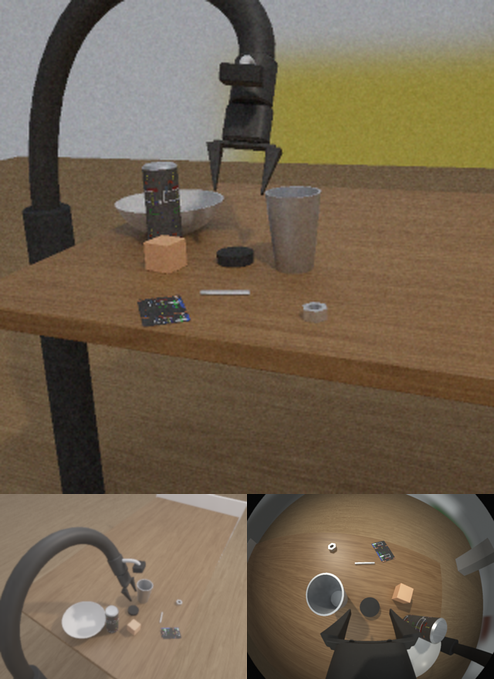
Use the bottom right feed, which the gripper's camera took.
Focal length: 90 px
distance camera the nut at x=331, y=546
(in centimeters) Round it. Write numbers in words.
twenty-seven centimetres
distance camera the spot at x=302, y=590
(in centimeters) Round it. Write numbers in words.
twenty-three centimetres
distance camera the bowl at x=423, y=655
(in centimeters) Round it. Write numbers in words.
twenty centimetres
